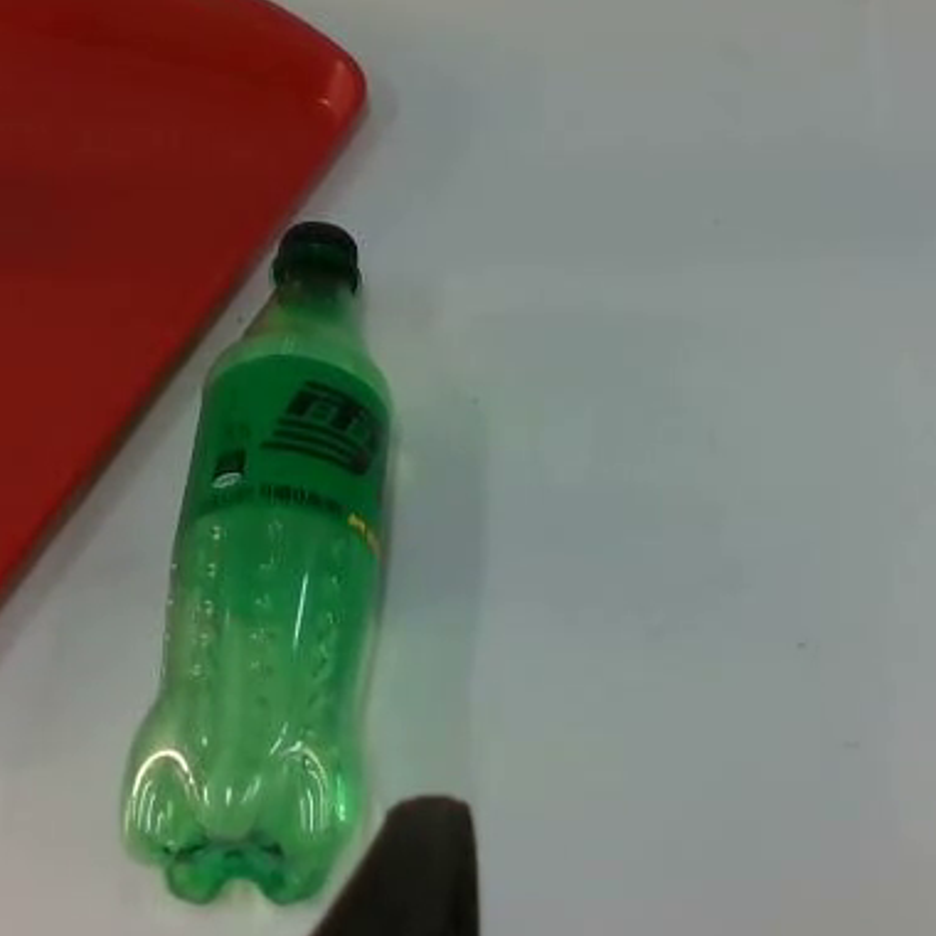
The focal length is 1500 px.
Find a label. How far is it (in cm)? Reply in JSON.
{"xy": [294, 432], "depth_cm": 44.9}
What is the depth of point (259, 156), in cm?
62.4
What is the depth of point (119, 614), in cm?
48.1
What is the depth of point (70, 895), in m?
0.42
